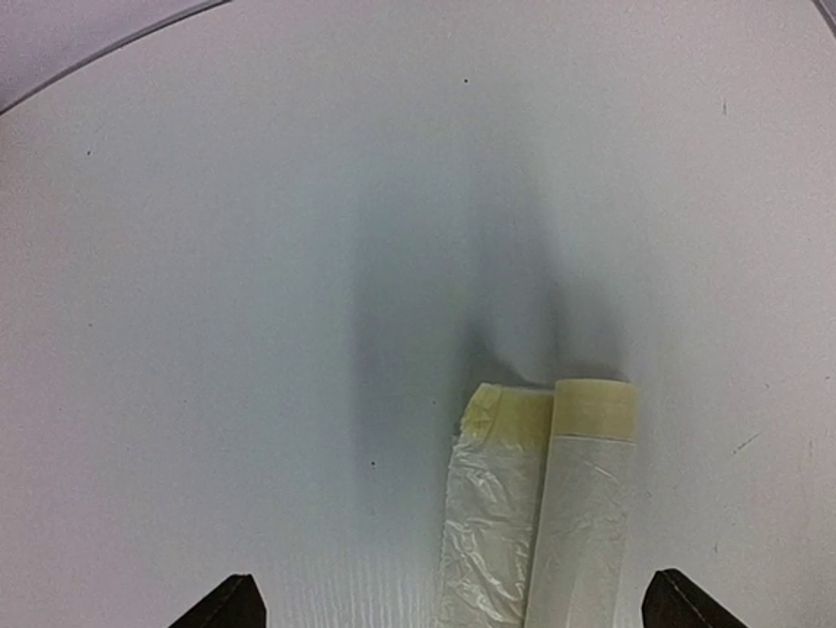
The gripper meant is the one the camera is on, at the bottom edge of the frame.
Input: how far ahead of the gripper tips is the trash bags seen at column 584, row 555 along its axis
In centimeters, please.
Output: 7.3
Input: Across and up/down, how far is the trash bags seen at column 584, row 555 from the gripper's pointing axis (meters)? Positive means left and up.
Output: (-0.054, -0.073)
